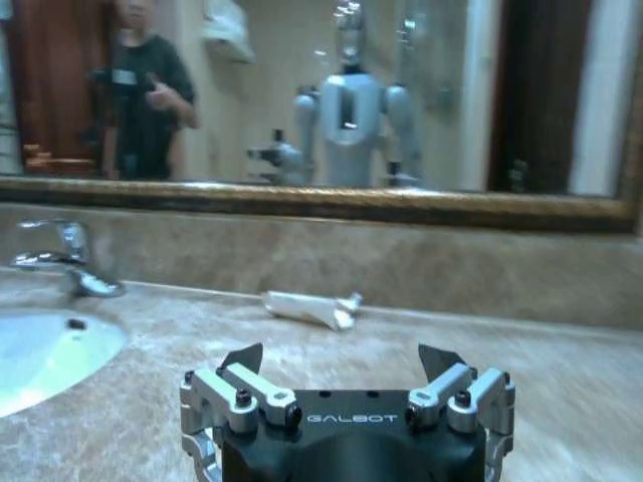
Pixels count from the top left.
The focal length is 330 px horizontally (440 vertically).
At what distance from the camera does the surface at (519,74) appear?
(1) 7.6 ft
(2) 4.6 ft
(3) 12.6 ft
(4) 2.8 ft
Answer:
2
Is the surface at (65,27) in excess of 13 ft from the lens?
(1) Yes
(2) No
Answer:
2
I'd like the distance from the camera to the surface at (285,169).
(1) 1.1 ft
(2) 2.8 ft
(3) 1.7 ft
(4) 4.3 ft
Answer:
4
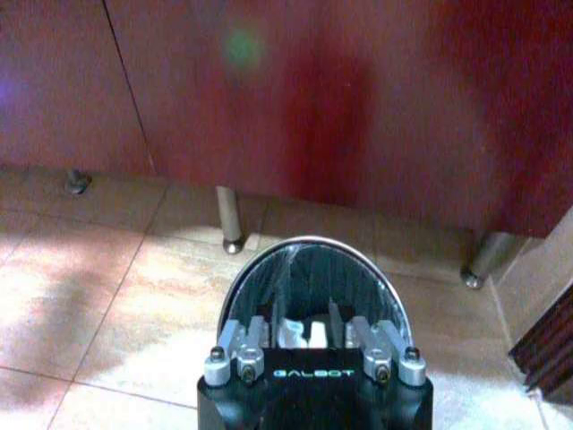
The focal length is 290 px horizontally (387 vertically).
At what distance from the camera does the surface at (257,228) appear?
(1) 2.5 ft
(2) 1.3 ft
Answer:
1
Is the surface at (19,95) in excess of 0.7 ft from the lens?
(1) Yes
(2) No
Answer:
1
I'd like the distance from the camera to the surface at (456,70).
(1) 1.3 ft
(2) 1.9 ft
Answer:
1
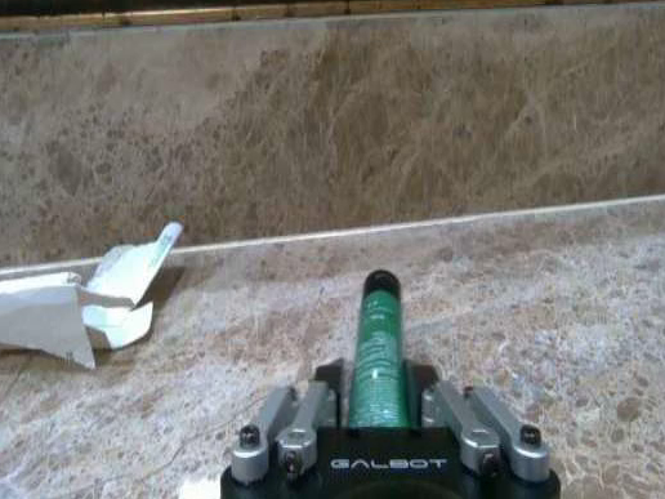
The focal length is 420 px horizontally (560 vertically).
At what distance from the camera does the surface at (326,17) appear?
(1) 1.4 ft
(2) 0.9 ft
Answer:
2
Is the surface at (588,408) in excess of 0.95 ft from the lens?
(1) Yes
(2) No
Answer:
2
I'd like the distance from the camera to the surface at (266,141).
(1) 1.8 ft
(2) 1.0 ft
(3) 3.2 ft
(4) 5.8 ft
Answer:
2
